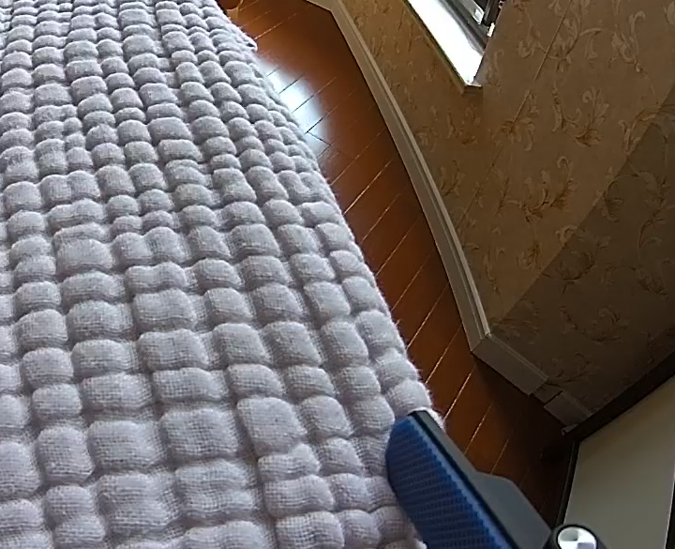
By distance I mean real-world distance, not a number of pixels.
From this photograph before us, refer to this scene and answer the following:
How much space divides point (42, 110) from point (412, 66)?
127.8 centimetres

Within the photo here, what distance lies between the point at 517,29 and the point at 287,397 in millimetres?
994

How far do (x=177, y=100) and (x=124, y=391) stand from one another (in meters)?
0.090

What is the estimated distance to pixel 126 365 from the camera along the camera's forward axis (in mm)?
110

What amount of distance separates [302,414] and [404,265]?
3.616 feet

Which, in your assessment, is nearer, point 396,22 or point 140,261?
point 140,261

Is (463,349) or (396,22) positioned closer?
(463,349)

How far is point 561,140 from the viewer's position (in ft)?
2.834

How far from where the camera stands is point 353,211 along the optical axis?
1.260 metres

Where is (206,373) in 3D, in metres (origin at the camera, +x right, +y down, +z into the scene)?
(-0.026, 0.020, 0.114)

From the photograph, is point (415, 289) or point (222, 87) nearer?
point (222, 87)

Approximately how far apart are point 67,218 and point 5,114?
4.7cm

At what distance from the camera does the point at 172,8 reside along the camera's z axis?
187 millimetres

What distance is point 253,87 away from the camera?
168 millimetres

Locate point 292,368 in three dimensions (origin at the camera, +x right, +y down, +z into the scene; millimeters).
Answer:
(-9, 19, 119)

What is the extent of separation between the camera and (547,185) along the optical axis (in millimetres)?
899

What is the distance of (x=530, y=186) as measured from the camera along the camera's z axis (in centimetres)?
94.3

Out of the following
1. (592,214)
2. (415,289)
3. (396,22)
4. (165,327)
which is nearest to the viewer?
(165,327)

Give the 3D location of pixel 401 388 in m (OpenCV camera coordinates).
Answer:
(0.015, 0.024, 0.123)

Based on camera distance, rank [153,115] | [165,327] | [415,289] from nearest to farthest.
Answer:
[165,327]
[153,115]
[415,289]

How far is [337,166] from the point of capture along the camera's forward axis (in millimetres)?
1332

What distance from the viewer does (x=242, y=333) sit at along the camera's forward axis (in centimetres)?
12.1

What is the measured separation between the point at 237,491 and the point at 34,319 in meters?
0.056
